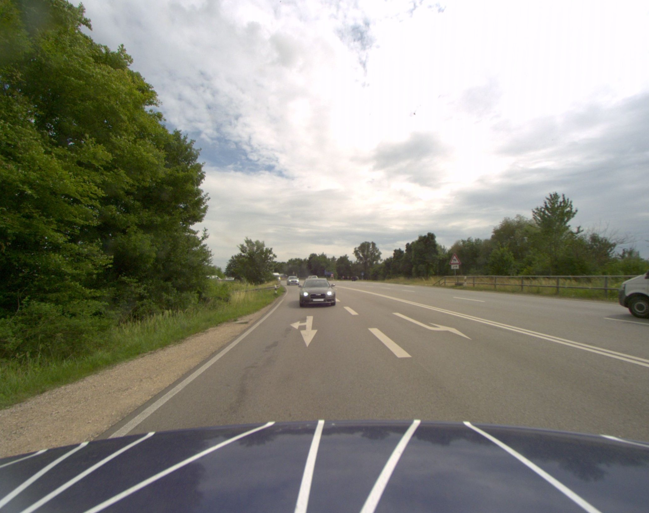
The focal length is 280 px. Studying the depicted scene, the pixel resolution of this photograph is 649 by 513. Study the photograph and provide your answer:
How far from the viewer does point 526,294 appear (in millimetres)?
17842

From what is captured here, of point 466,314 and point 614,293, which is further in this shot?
point 614,293

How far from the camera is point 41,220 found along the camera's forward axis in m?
6.96

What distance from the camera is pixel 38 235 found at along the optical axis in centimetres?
648

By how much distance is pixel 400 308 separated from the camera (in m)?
13.6

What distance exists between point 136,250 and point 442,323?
33.5 ft

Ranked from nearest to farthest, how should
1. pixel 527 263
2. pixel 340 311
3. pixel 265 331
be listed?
pixel 265 331
pixel 340 311
pixel 527 263

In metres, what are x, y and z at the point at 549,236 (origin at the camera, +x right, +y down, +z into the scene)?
(22.91, -1.91, 29.30)

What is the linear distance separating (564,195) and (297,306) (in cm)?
2900

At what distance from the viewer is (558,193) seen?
28.9 metres

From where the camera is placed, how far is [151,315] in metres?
11.0

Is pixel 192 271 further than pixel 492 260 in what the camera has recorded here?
No

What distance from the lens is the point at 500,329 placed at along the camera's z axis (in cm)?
794

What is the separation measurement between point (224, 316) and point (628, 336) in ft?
42.5

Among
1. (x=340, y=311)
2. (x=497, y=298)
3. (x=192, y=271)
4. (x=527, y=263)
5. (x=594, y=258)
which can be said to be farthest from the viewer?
(x=527, y=263)

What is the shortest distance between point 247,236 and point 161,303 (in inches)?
1304

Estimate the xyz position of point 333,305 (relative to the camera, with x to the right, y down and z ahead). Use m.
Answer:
(0.48, 2.67, 15.13)

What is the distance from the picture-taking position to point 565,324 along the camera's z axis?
844cm

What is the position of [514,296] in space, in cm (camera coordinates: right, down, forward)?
(1188, 252, 1771)

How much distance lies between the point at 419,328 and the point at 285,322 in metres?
4.77

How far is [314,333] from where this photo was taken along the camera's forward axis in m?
8.20

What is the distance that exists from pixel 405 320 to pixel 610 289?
12.0 m

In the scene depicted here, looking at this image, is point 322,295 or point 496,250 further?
point 496,250
